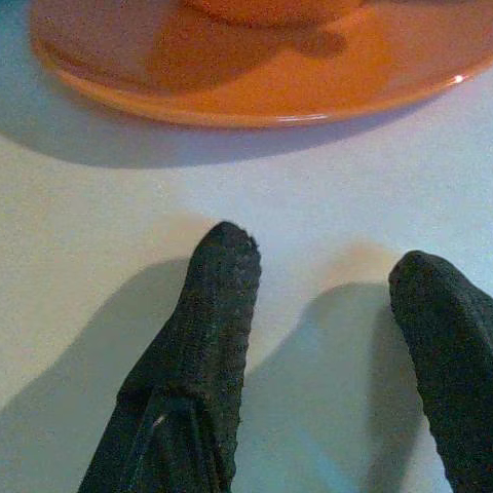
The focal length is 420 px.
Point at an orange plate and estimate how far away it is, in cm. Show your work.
Location: (285, 72)
Endpoints: (43, 64), (491, 64)
Size in the image = 491 - 43 = 448 px
True size ~ 15.6 cm
Depth = focal length * true size / size in the image = 420 * 15.6 / 448 = 14.6 cm
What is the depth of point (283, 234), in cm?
12.1
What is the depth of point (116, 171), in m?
0.135
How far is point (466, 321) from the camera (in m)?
0.070
